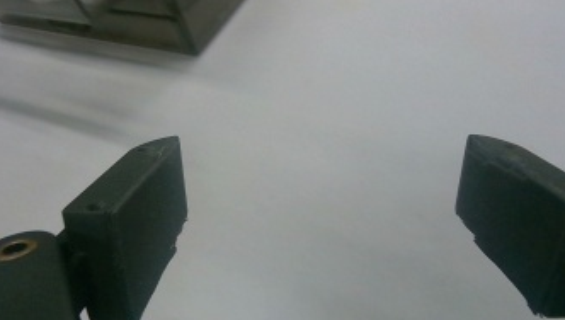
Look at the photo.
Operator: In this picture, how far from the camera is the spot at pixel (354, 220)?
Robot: Along the camera's viewing axis, the spot at pixel (354, 220) is 0.183 meters out.
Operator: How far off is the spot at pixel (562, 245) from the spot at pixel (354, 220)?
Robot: The distance separating the spot at pixel (354, 220) and the spot at pixel (562, 245) is roughly 0.118 meters.
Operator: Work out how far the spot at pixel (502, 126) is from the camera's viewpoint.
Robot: From the lens, the spot at pixel (502, 126) is about 0.203 meters away.
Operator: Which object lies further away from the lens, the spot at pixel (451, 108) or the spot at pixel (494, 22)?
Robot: Looking at the spot at pixel (451, 108) and the spot at pixel (494, 22), the one further back is the spot at pixel (494, 22).
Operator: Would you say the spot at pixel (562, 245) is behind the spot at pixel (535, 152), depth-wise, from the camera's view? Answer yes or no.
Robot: no
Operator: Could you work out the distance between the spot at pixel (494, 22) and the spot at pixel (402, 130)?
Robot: As the crow flies, the spot at pixel (494, 22) to the spot at pixel (402, 130) is 0.124 meters.
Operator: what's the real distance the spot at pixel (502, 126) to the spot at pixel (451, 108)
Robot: As the crow flies, the spot at pixel (502, 126) to the spot at pixel (451, 108) is 0.029 meters.
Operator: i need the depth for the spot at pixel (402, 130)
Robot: The spot at pixel (402, 130) lies at roughly 0.212 meters from the camera.
